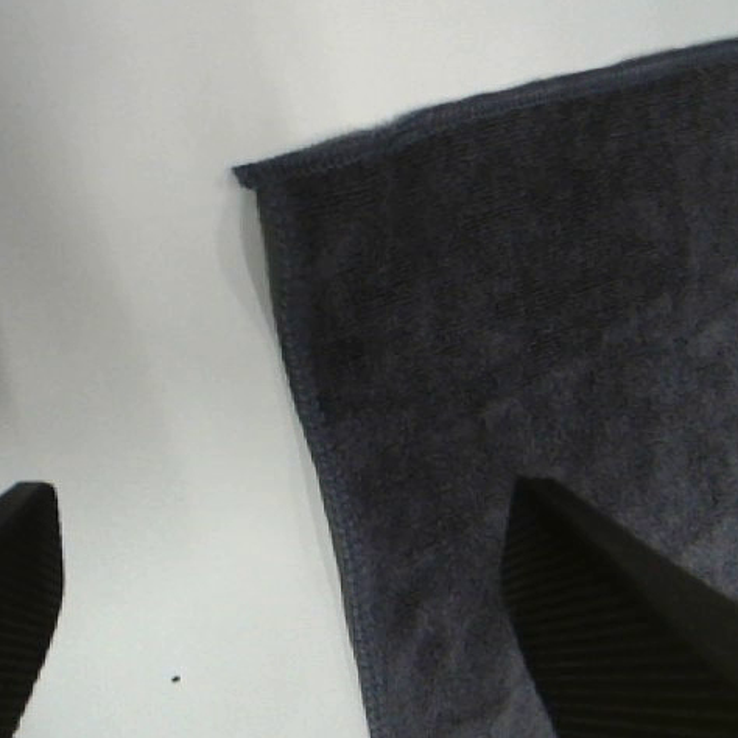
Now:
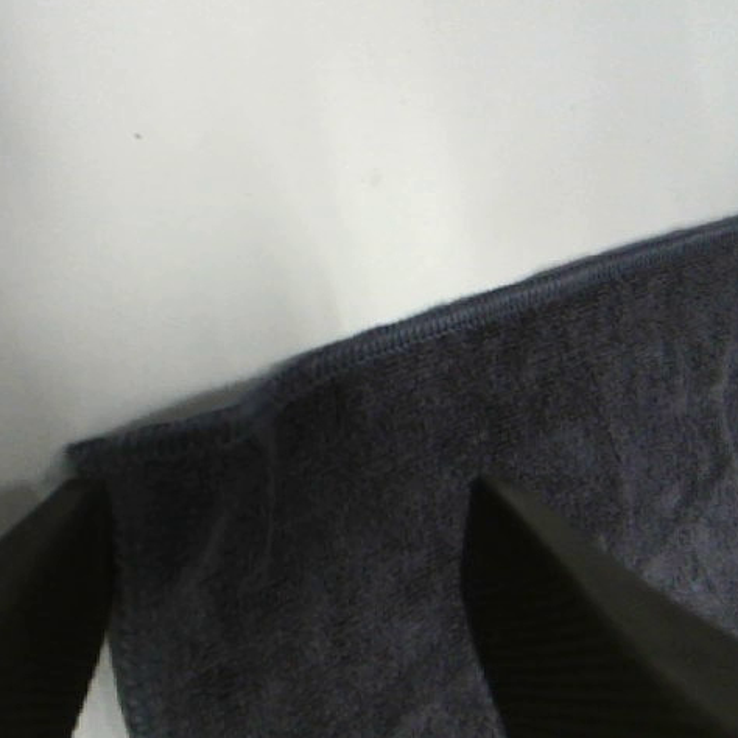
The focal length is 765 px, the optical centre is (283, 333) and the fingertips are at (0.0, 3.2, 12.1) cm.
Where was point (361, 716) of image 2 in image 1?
[456, 395]
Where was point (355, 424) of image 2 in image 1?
[461, 170]
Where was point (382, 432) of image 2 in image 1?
[482, 179]
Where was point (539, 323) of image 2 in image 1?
[623, 102]
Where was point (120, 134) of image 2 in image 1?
out of view
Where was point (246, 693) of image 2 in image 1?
[371, 358]
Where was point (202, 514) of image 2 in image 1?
[338, 220]
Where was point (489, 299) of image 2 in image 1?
[580, 79]
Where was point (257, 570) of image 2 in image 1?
[380, 270]
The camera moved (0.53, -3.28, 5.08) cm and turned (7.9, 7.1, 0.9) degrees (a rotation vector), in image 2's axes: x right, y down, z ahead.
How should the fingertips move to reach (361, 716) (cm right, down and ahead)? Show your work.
Match in image 1: (456, 395)
Lens distortion: small
With the camera's turn undone = (456, 395) rotated by (-7.9, -7.1, -0.9) degrees = (363, 499)
Disparity in y = 499 - 716 = -217 px
Pixels from centre = 499 - 333 = 166 px
Depth = (focal length * move down - pixels from centre * move ahead) / disparity = (765 * (-3.28) - 166 * 5.08) / (-217) = (-2509.2 - 843.28) / (-217) = -3352.48 / (-217) = 15.4 cm
Right of the camera = (x - centre x) * depth / focal length = (361 - 283) * 15.4 / 765 = 1.6 cm
Down from the camera = (y - centre y) * depth / focal length = (716 - 333) * 15.4 / 765 = 7.7 cm
Offset = (right, down, depth) - fingertips = (1.6, 7.7, 15.4) - (0.0, 3.2, 12.1) = (1.6, 4.5, 3.3) cm
Between the fingers? no
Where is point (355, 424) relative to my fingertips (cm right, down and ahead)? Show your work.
Match in image 1: (461, 170)
Lens distortion: small
With the camera's turn undone = (461, 170) rotated by (-7.9, -7.1, -0.9) degrees = (359, 278)
Disparity in y = 278 - 424 = -146 px
Pixels from centre = 278 - 333 = -55 px
Depth = (focal length * move down - pixels from centre * move ahead) / disparity = (765 * (-3.28) - (-55) * 5.08) / (-146) = (-2509.2 - (-279.4)) / (-146) = -2229.8 / (-146) = 15.3 cm
Right of the camera = (x - centre x) * depth / focal length = (355 - 283) * 15.3 / 765 = 1.4 cm
Down from the camera = (y - centre y) * depth / focal length = (424 - 333) * 15.3 / 765 = 1.8 cm
Offset = (right, down, depth) - fingertips = (1.4, 1.8, 15.3) - (0.0, 3.2, 12.1) = (1.4, -1.4, 3.2) cm
Between the fingers? no
